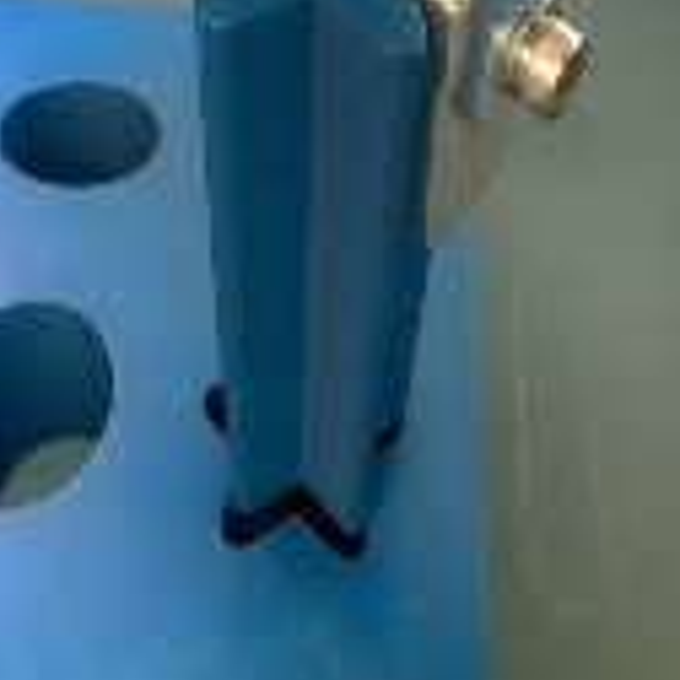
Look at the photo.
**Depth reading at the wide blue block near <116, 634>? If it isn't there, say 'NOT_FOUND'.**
That's 173 mm.

